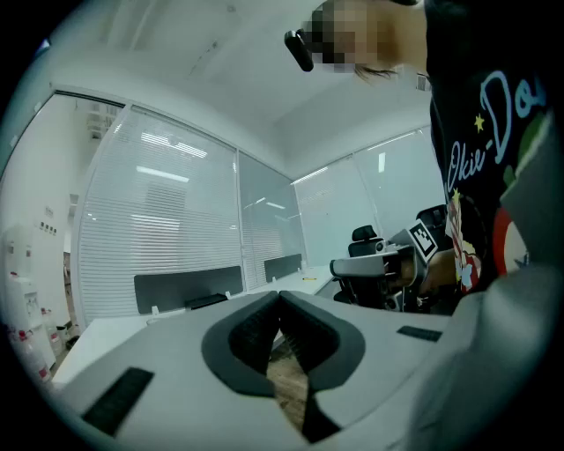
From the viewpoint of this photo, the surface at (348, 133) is 179.4cm away.
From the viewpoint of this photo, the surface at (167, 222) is 75.0cm away.
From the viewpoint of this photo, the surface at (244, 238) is 123.7cm away.
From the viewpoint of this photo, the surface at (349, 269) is 17.7cm away.
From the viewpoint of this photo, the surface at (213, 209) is 106.8cm away.
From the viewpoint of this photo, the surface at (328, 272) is 137.1cm away.
